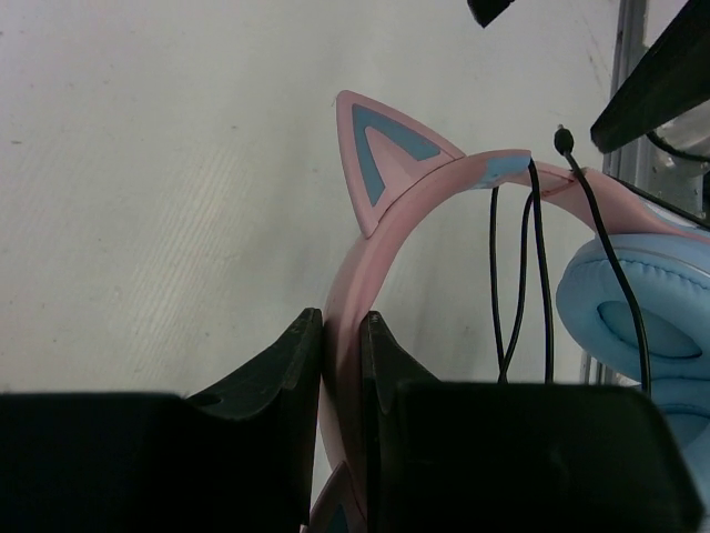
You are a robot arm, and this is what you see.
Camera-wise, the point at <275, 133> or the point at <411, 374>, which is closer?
the point at <411, 374>
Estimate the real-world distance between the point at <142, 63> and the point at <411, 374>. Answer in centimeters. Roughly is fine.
about 30 centimetres
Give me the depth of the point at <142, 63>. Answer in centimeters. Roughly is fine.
about 29 centimetres
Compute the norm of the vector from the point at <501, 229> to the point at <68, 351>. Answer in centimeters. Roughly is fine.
about 32 centimetres
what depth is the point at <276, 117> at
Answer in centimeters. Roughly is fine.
about 31 centimetres
